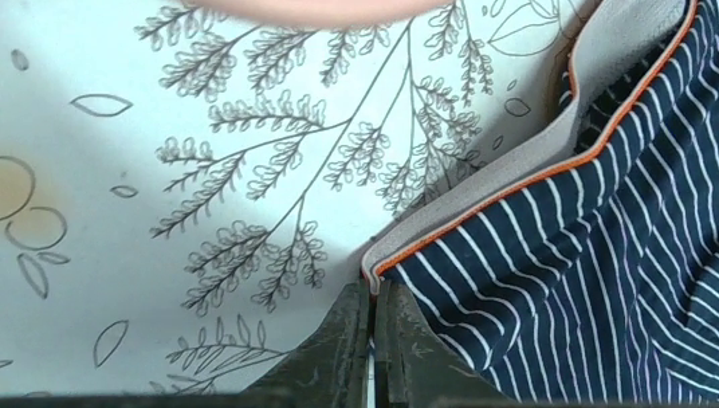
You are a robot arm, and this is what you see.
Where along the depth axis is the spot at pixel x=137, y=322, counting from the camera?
approx. 128 millimeters
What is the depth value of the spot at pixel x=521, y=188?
approx. 159 millimeters
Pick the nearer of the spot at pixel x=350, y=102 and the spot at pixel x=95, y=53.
the spot at pixel x=95, y=53
